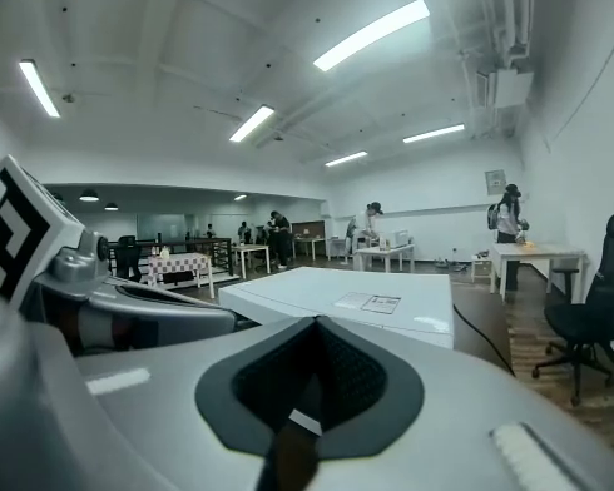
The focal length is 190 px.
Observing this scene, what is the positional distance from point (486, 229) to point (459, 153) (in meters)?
1.858

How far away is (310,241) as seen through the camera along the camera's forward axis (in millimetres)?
5954

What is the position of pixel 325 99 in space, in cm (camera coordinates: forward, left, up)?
(273.6, -28.9, 253.5)

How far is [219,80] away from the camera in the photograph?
228.4 cm

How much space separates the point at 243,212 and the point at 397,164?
479.9 centimetres

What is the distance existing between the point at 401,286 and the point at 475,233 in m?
4.675

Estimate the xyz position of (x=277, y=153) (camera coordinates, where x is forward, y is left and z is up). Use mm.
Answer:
(4821, 835, 2515)

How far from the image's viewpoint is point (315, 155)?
5.077 m

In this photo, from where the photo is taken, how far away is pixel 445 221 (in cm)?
380.3

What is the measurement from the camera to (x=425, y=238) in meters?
4.193

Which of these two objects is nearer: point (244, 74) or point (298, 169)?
point (244, 74)

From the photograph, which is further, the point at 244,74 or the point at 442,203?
the point at 442,203

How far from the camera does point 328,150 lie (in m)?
4.423

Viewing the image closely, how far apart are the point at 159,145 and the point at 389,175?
5507mm

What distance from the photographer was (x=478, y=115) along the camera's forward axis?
228.3 cm

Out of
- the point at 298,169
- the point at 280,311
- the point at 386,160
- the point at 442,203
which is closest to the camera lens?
the point at 280,311

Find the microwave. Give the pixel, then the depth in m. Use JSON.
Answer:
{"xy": [355, 293], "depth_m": 0.336}

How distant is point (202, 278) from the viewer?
4.047m
